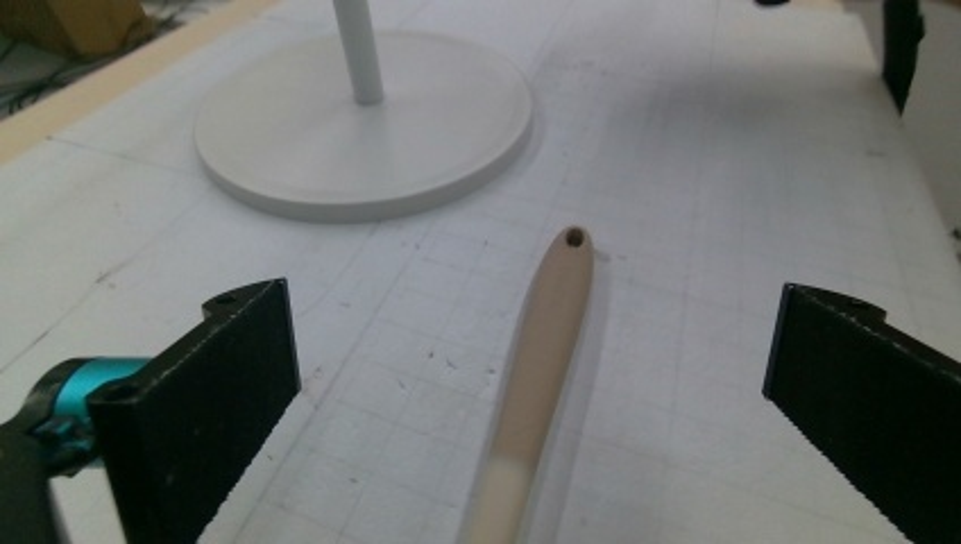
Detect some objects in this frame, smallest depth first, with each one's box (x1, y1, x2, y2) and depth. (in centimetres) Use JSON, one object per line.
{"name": "beige wooden handle utensil", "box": [462, 227, 594, 544], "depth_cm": 20.1}
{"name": "white round stand", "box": [195, 32, 533, 222], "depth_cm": 28.4}

